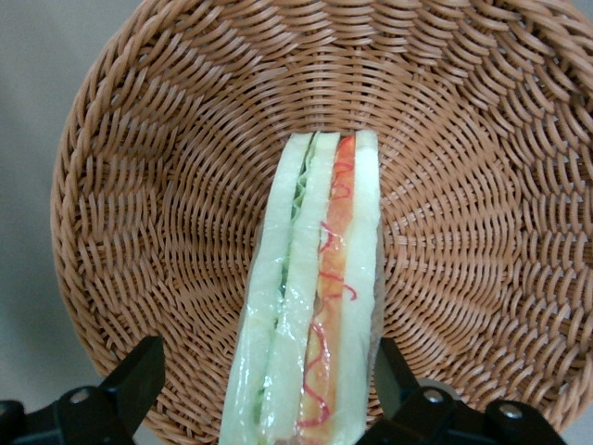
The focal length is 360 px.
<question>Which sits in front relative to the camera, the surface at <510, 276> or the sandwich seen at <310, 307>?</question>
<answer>The sandwich seen at <310, 307></answer>
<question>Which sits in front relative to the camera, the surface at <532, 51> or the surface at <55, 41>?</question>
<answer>The surface at <532, 51></answer>
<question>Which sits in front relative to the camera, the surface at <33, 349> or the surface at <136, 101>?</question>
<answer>The surface at <136, 101></answer>
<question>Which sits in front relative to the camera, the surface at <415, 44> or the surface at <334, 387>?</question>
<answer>The surface at <334, 387></answer>
